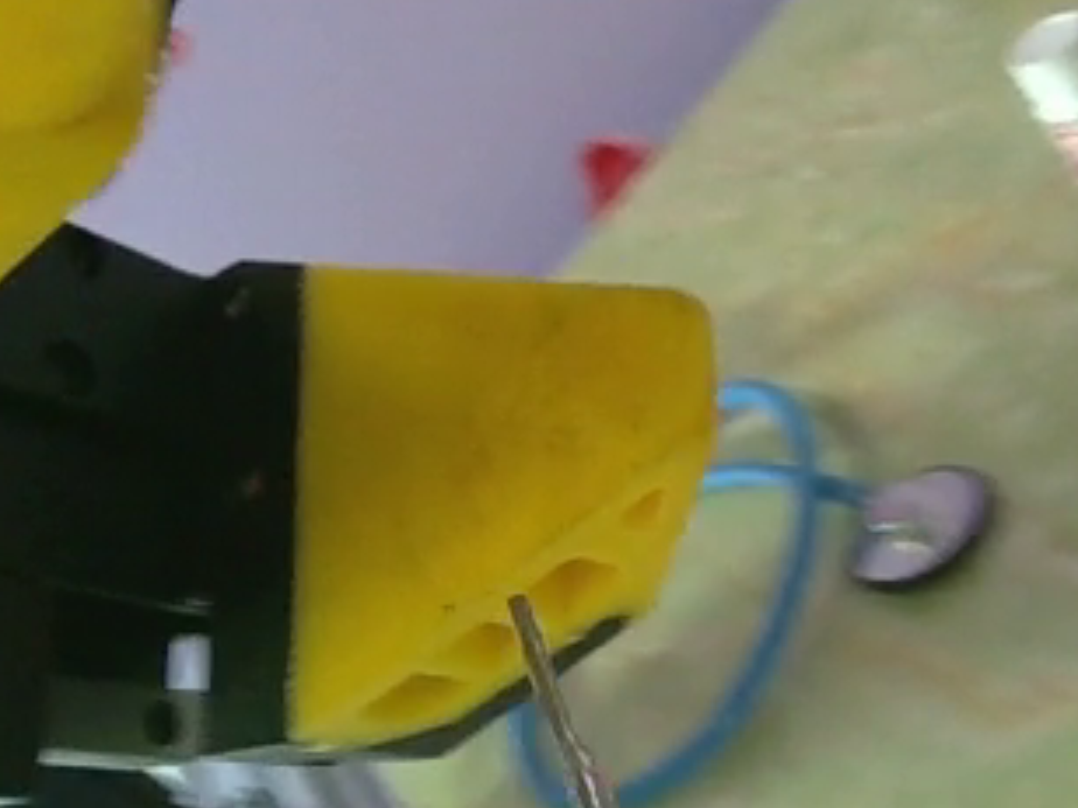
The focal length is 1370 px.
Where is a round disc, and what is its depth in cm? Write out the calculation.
Pixel: (925, 533)
Edge pixels: (851, 555), (991, 501)
Span in pixels = sqrt((991 - 851)^2 + (555 - 501)^2) = 150 px
Real span ≈ 4.5 cm
Distance from the camera = focal length * real span / span in pixels = 1370 * 4.5 / 150 = 41.1 cm
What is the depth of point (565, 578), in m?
0.14
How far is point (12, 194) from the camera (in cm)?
7.5
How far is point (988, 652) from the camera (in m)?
0.36
